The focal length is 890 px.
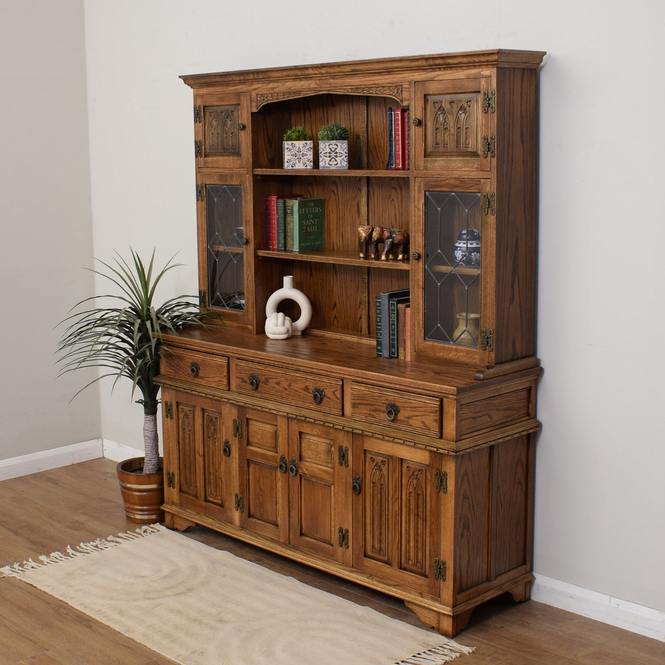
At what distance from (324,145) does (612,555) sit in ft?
6.14

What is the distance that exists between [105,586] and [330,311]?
1.45m

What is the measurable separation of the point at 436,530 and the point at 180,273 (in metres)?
2.15

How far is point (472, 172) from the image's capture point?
2.96 metres

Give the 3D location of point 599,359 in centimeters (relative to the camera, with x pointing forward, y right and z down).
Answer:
(307, 92, 9)

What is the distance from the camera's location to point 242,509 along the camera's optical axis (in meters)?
3.71

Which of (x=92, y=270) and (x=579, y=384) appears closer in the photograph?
(x=579, y=384)

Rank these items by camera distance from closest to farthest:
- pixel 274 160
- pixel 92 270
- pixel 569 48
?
pixel 569 48, pixel 274 160, pixel 92 270

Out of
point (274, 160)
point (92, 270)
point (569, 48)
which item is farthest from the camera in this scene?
point (92, 270)

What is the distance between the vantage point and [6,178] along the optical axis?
15.2 ft

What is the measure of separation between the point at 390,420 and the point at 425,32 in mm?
1476

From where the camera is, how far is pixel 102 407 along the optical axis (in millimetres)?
5180

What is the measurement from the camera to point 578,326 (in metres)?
3.10

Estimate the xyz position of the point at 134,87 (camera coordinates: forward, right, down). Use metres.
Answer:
(4.64, -1.03, -1.27)

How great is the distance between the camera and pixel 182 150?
14.6ft

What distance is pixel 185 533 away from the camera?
4.00 metres

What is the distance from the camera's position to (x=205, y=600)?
3.32 m

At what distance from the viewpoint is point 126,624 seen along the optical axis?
10.3 ft

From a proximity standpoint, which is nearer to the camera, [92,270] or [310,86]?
[310,86]

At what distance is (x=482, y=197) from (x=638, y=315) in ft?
2.12

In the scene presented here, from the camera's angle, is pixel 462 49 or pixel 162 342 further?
pixel 162 342

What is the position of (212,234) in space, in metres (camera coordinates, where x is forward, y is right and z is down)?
(3.98, -0.53, -0.44)

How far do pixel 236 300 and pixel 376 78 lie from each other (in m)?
1.21
